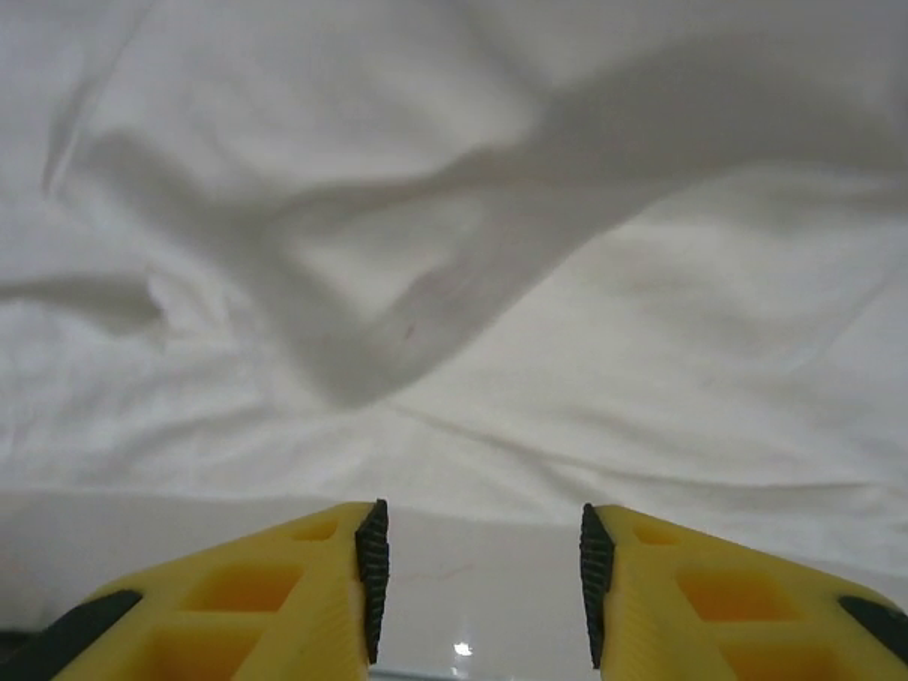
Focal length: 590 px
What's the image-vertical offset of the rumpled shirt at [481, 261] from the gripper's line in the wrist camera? Up 0.6 inches
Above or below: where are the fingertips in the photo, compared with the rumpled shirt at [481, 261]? Below
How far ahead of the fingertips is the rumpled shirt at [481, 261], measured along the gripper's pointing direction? 3.2 inches
